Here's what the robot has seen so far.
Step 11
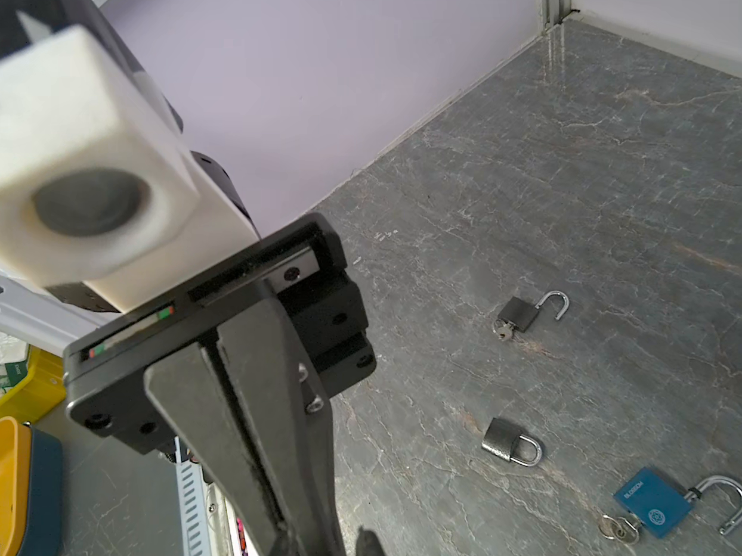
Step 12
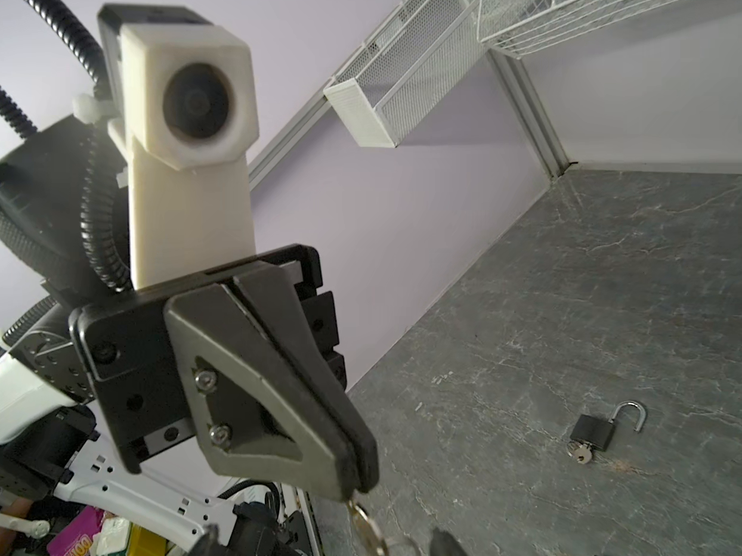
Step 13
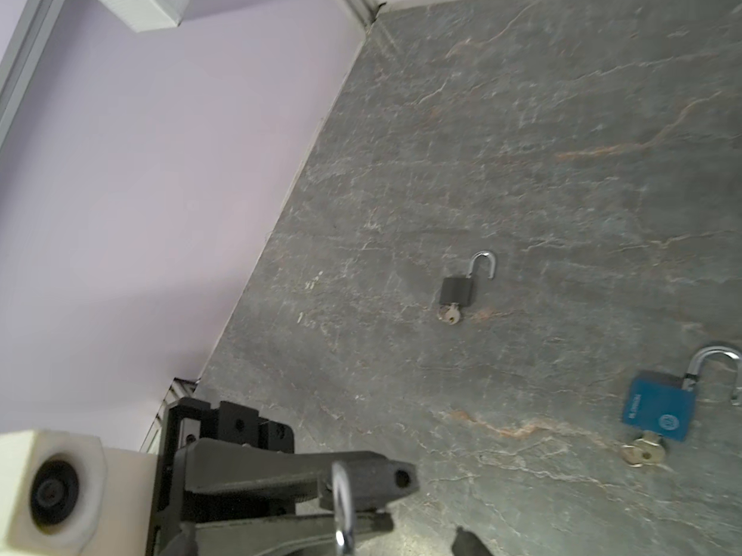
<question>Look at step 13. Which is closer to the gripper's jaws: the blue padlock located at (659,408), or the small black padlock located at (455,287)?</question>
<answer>Comparing distances from the fingertips to the blue padlock located at (659,408) and to the small black padlock located at (455,287), the shorter one belongs to the blue padlock.</answer>
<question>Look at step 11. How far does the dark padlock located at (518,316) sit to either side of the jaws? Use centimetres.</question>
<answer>Relative to the jaws, the side-to-side position of the dark padlock located at (518,316) is 21.8 cm to the right.</answer>
